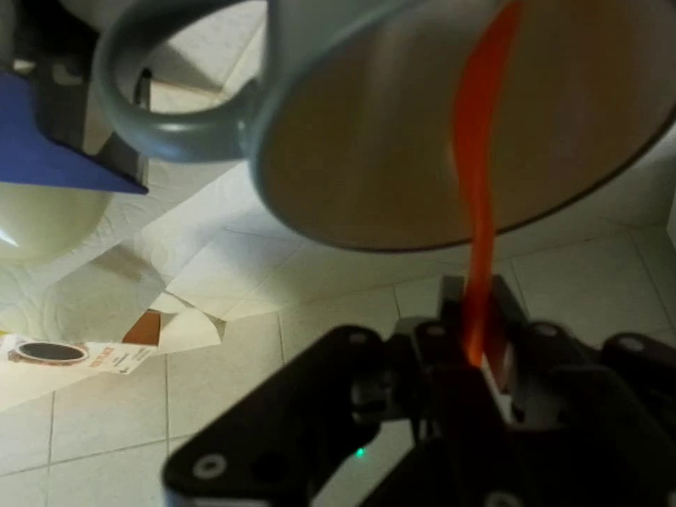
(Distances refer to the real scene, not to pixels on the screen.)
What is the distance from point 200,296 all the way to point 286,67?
1.145 ft

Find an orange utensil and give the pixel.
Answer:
[475,182]

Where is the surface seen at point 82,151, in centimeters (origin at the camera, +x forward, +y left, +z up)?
(17.0, 8.1, 3.2)

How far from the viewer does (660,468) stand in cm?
7.1

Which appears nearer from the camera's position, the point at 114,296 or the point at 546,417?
the point at 546,417

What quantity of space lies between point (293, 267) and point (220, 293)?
0.071m

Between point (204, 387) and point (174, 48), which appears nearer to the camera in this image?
point (174, 48)

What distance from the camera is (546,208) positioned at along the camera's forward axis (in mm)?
152

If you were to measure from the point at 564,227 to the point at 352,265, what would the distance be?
0.177 meters

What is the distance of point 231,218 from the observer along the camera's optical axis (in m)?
0.320

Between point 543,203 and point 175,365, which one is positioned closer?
point 543,203

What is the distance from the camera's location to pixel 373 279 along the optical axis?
454mm

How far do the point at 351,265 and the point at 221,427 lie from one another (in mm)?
325

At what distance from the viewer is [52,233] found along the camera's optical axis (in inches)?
8.41

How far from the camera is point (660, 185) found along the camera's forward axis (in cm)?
36.5

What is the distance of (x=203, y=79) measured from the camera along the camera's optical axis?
0.709ft

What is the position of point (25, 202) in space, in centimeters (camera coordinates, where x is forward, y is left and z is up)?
(19.7, 11.4, 1.9)

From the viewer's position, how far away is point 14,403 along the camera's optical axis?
503 millimetres
